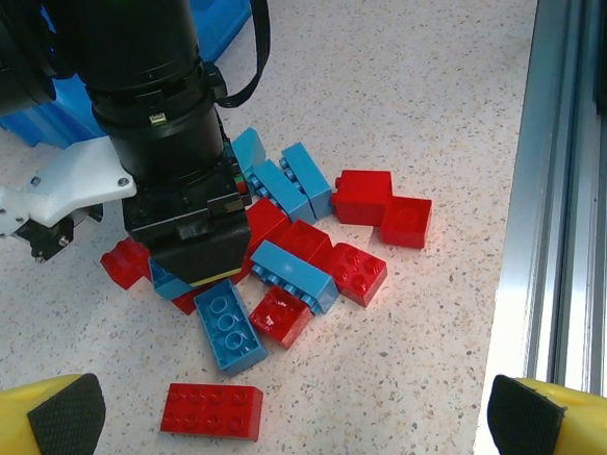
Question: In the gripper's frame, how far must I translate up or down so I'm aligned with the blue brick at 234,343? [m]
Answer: 0.119 down

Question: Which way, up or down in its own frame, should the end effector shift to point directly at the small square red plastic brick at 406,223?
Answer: down

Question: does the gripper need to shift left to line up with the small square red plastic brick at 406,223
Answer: No

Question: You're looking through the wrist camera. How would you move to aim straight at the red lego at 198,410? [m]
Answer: 0.064 to the left / 0.145 down

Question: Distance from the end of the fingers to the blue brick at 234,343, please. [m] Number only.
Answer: 0.204

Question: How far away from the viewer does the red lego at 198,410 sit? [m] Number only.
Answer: 0.268

